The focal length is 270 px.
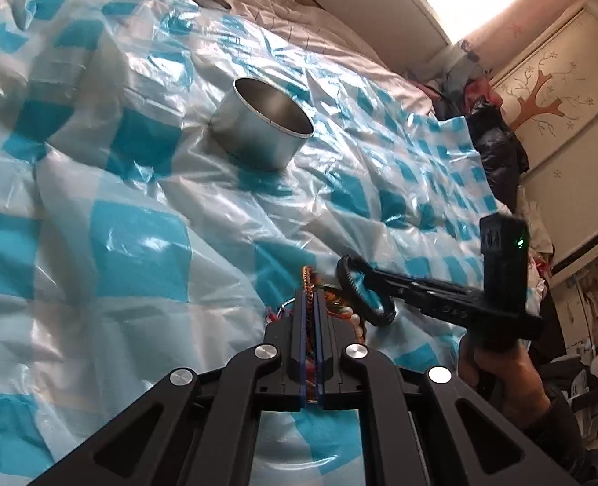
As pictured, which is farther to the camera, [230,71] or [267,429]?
[230,71]

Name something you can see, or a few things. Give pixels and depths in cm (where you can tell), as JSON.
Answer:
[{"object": "crinkled blue-and-white checked plastic sheet", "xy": [131, 229], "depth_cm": 11.8}, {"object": "open round metal tin", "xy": [263, 128], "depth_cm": 21.8}, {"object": "braided multicoloured cord bracelet", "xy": [307, 272]}, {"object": "decorated wardrobe", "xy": [570, 97]}]

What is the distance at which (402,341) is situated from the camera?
230 millimetres

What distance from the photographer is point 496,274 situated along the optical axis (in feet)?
0.62

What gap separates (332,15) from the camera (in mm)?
825

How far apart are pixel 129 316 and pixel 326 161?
0.897 ft

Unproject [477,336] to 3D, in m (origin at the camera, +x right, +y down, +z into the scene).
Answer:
(0.154, 0.083, 0.189)

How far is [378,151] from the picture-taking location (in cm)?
45.2

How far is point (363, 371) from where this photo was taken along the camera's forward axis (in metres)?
0.07

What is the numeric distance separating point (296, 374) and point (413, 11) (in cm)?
143.9

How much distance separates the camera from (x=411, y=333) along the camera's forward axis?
0.24 metres

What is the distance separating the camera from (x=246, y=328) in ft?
0.48

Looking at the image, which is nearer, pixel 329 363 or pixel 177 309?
pixel 329 363

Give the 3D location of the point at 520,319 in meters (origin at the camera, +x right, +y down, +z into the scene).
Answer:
(0.182, 0.066, 0.162)

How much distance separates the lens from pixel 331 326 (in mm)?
97

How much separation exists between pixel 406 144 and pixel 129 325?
0.74 m

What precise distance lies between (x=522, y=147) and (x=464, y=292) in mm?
1304

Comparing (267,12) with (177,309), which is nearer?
(177,309)
